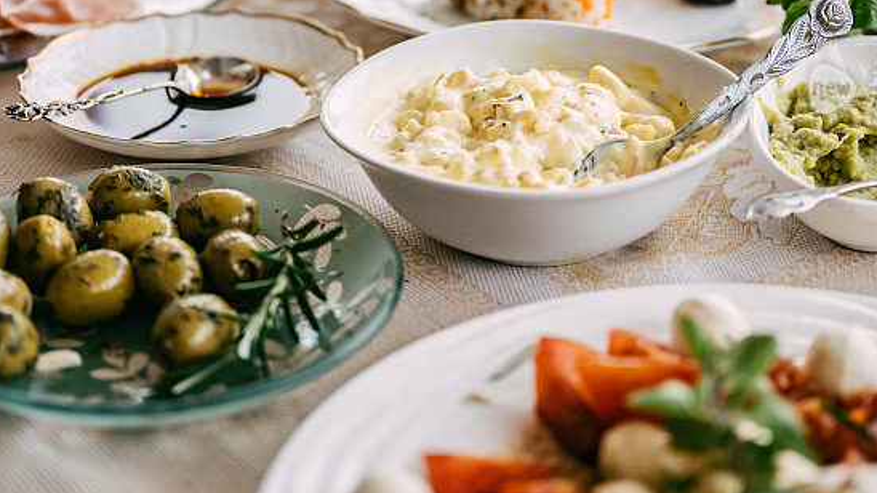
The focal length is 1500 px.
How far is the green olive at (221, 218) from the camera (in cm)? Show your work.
Endpoints: (174, 218), (260, 218)
Real span: about 3.0 cm
Apparent span = 260 - 174 = 86 px
Distance from the camera = focal length * real span / apparent span = 1500 * 3.0 / 86 = 52.3 cm
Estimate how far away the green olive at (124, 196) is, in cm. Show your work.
Endpoints: (87, 195), (170, 187)
Real span: about 3.0 cm
Apparent span = sqrt((170 - 87)^2 + (195 - 187)^2) = 83 px
Distance from the camera = focal length * real span / apparent span = 1500 * 3.0 / 83 = 54.2 cm
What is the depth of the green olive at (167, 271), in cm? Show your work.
Endpoints: (133, 271), (202, 271)
Real span: about 2.3 cm
Apparent span = 202 - 133 = 69 px
Distance from the camera = focal length * real span / apparent span = 1500 * 2.3 / 69 = 50.0 cm
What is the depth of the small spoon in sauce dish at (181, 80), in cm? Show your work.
Endpoints: (4, 108), (262, 76)
Real span: about 11.3 cm
Apparent span = sqrt((262 - 4)^2 + (108 - 76)^2) = 260 px
Distance from the camera = focal length * real span / apparent span = 1500 * 11.3 / 260 = 65.2 cm
